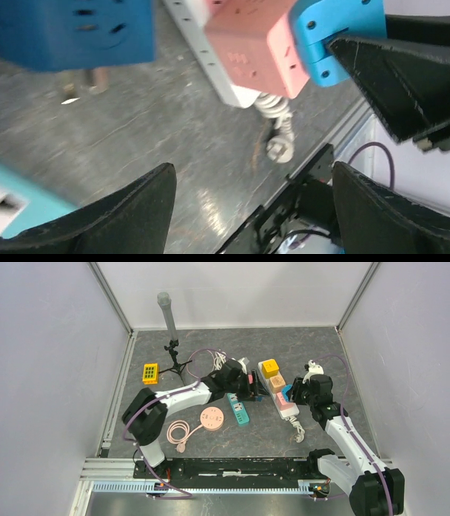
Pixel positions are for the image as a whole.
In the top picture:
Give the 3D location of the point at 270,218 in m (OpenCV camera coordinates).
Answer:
(0.060, 0.118, 0.410)

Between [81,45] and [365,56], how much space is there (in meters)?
0.155

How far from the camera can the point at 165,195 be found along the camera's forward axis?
13.2cm

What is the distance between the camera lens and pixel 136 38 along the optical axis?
0.534 ft

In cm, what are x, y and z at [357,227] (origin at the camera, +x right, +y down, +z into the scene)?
(4.6, 3.5, 10.7)

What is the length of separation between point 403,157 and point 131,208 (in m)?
0.715

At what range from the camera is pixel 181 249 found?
31.5 centimetres

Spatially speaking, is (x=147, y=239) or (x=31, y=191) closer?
(x=147, y=239)

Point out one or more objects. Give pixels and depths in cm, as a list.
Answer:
- dark-blue cube (63, 6): 13.7 cm
- pink cube socket (253, 44): 21.2 cm

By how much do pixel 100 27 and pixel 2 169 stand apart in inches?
3.31

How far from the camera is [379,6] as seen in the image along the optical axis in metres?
0.200

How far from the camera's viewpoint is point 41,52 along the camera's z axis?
0.137 m

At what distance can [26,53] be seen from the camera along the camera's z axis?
0.141 metres

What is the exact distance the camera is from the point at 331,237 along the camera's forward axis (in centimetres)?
39.9

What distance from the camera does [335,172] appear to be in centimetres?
13.7

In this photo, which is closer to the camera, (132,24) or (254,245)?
(132,24)

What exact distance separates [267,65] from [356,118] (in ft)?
1.370
